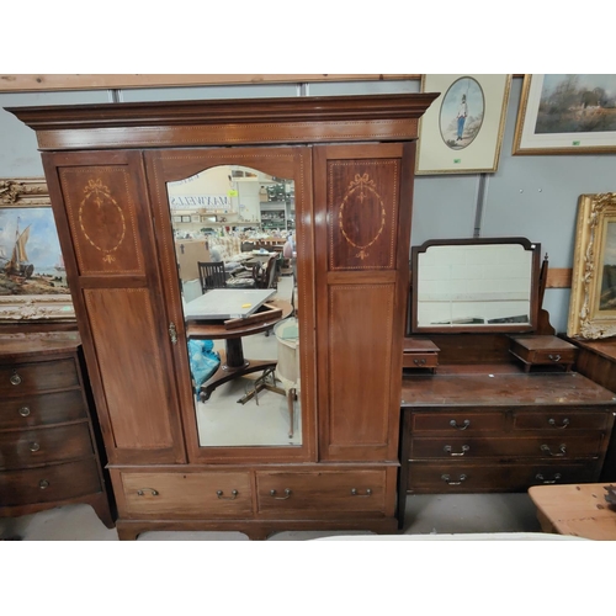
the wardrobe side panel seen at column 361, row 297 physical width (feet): 1.3
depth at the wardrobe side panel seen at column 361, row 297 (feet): 5.6
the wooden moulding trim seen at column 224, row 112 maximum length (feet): 5.6
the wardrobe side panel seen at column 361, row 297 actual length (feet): 4.6
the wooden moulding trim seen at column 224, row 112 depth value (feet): 5.0
